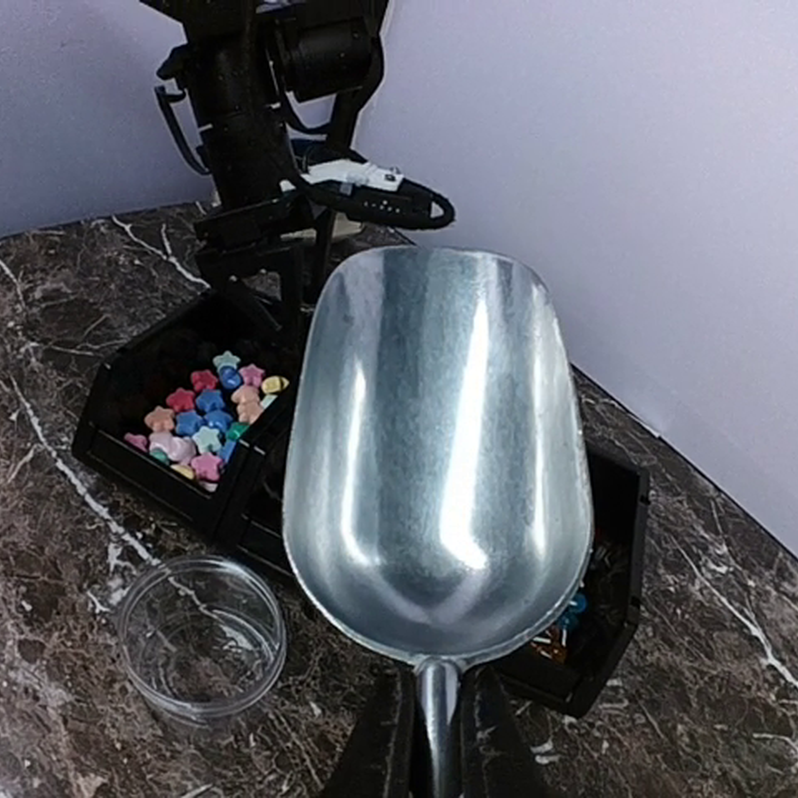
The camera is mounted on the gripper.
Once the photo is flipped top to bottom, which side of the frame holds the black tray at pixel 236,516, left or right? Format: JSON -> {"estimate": "left"}
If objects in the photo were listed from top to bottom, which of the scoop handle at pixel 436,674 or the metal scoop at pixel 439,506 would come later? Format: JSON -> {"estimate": "the scoop handle"}
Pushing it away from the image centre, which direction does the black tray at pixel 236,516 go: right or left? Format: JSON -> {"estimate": "left"}
